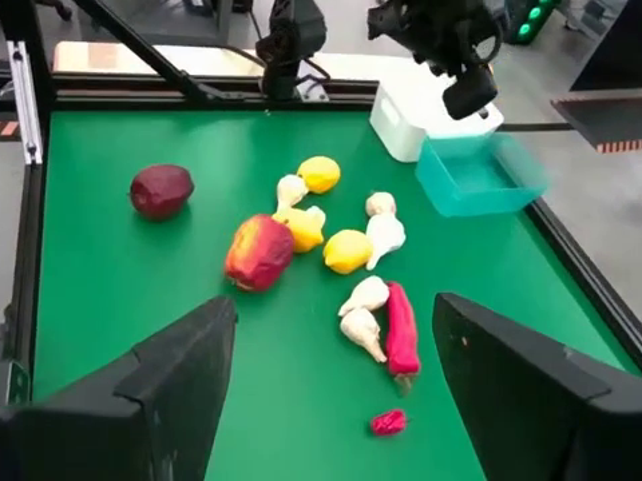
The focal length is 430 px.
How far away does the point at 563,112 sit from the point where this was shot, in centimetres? I'd estimate 274.5 centimetres.
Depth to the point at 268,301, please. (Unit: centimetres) Roughly 52.3 centimetres from the viewpoint.
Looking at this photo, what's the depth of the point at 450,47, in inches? It's about 21.7 inches away.
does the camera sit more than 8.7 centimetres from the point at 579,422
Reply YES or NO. NO
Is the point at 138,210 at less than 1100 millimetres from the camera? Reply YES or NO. YES
